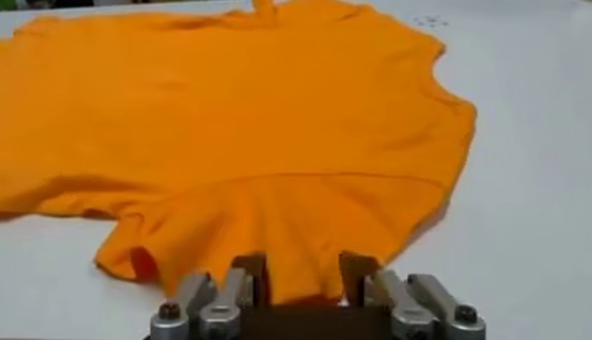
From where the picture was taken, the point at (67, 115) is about 382 millimetres away.
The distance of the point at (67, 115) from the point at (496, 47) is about 425 millimetres.
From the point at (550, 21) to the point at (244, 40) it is 360 millimetres.
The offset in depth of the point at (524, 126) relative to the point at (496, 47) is -131 millimetres.
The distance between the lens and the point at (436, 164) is 296 millimetres.
